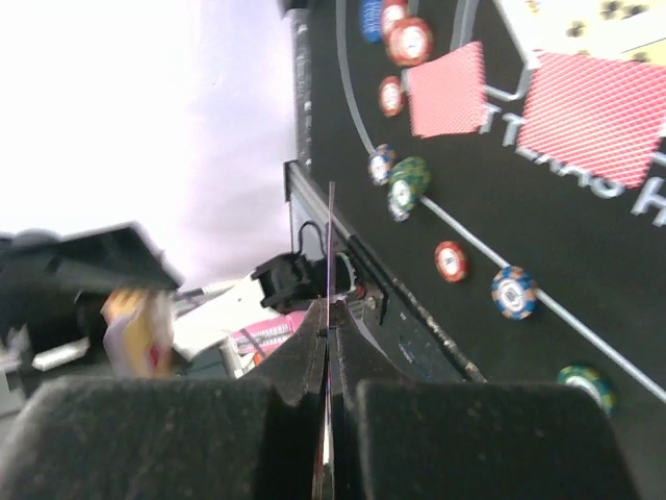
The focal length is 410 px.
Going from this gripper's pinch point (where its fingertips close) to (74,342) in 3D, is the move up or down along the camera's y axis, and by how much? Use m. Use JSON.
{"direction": "down", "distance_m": 0.049}

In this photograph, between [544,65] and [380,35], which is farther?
[380,35]

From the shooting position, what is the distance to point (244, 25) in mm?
661

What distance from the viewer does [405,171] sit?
0.414 meters

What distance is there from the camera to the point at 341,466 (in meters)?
0.059

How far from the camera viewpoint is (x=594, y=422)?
31 millimetres

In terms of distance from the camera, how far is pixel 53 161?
0.668m

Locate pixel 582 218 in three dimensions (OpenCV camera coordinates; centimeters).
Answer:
(16.3, -2.4, 26.6)

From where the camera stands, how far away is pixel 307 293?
58.6 centimetres

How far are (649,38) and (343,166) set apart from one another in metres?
0.417

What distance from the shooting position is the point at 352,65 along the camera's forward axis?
499 millimetres

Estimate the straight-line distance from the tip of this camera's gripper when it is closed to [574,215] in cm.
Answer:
20.8

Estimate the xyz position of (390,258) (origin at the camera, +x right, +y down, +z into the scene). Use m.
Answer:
(0.074, 0.006, 0.532)

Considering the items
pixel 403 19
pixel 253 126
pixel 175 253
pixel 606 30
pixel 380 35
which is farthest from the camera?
pixel 175 253

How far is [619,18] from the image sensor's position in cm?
21.7

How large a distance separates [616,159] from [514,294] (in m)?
0.127

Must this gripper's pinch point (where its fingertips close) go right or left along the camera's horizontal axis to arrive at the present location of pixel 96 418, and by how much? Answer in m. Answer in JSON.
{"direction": "left", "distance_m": 0.017}

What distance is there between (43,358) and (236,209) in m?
0.592

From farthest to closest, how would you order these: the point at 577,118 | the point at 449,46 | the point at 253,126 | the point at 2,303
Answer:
the point at 253,126
the point at 449,46
the point at 2,303
the point at 577,118

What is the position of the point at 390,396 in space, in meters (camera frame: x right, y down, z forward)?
(0.005, 0.011, 0.033)

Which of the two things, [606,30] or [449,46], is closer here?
[606,30]

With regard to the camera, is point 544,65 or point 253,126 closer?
point 544,65

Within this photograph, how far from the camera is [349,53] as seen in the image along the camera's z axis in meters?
0.497

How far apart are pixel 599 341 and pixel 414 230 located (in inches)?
8.79

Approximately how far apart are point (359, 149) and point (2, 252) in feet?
1.300

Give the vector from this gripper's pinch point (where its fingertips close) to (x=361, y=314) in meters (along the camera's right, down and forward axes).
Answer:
(0.048, 0.078, 0.521)

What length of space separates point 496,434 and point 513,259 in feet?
1.080
